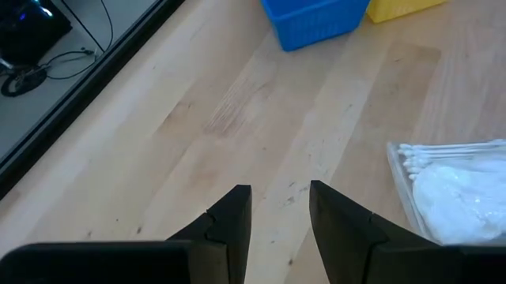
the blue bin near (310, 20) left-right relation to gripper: Right
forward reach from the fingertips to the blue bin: 8 in
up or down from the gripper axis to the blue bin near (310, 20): Up
